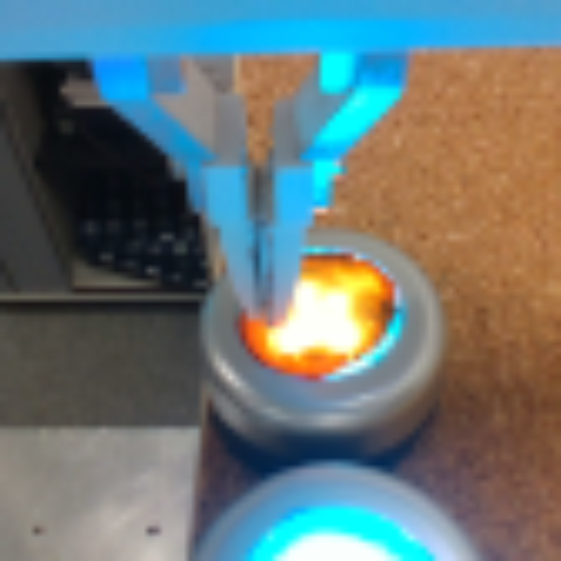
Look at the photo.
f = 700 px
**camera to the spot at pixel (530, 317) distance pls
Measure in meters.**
approximately 0.234 m

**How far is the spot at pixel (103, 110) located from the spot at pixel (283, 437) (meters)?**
approximately 1.696 m

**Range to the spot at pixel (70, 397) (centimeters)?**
approximately 184.7 cm

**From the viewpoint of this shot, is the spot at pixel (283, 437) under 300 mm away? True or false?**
true

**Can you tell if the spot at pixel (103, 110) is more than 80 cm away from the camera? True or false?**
true

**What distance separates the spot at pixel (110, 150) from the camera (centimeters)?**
approximately 181.4 cm

